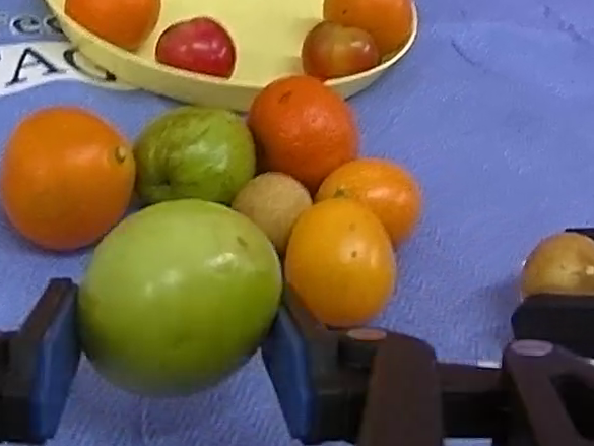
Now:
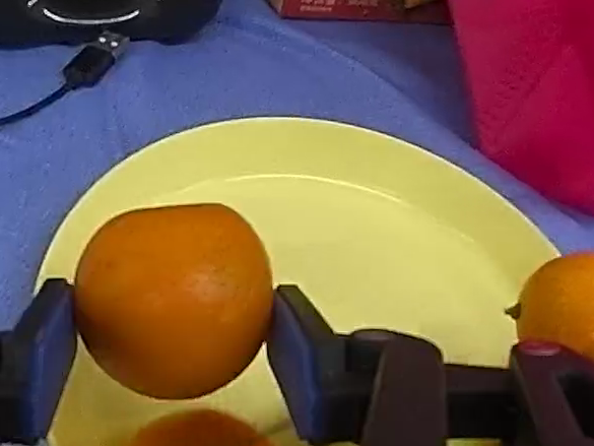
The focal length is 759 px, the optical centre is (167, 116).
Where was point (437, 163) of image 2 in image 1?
out of view
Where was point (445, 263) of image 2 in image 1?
out of view
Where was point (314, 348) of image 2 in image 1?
on the gripper
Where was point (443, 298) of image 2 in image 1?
out of view
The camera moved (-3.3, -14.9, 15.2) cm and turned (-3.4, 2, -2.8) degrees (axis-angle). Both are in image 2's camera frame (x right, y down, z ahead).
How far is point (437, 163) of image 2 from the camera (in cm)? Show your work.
Match in image 1: out of view, so can't triangulate
Depth ≈ 26.5 cm
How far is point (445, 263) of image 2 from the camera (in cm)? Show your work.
Match in image 1: out of view, so can't triangulate
Depth ≈ 25.0 cm
